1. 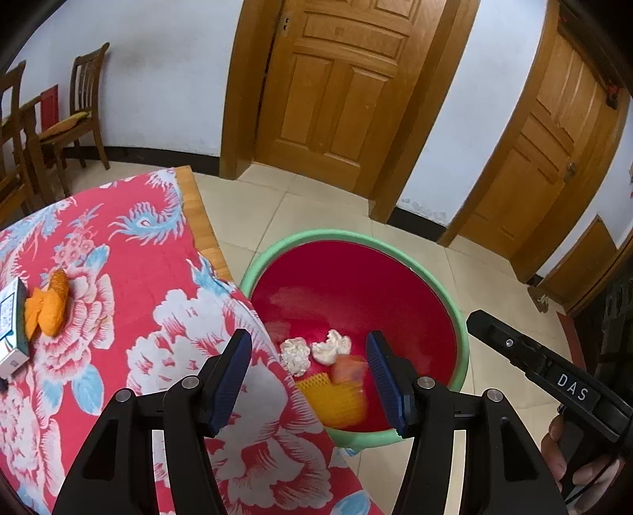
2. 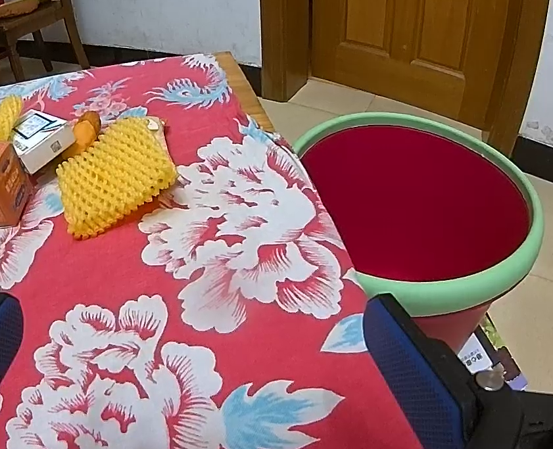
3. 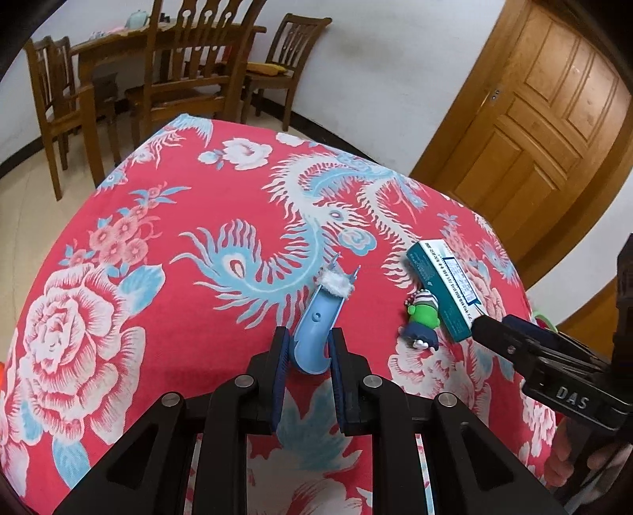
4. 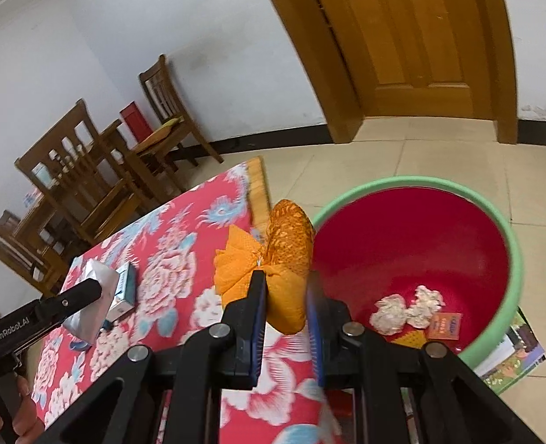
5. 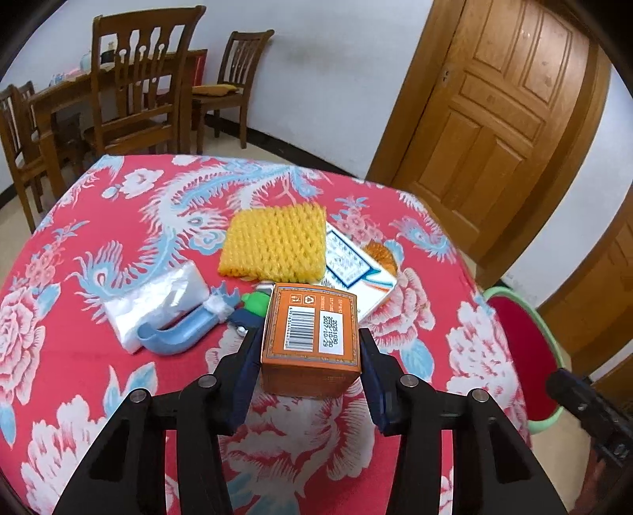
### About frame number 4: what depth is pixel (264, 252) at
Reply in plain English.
I'd say 0.126 m.

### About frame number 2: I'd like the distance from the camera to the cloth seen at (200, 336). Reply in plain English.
Depth: 0.205 m.

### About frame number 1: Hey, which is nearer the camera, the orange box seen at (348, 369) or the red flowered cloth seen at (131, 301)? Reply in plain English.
The red flowered cloth.

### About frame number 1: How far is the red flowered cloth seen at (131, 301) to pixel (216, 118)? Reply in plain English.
It's about 1.236 m.

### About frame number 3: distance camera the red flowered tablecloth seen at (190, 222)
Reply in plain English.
Its depth is about 0.167 m.

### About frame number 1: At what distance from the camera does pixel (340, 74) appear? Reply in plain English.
0.964 m or so.

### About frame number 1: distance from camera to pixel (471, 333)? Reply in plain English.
Looks like 0.140 m.

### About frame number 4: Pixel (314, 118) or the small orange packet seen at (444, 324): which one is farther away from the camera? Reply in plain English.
That's pixel (314, 118).

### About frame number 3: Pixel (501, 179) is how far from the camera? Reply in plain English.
Around 1.055 m.

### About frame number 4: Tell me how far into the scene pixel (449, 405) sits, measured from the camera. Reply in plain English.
Looks like 0.042 m.

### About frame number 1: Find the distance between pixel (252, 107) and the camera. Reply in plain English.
I'd say 1.092 m.

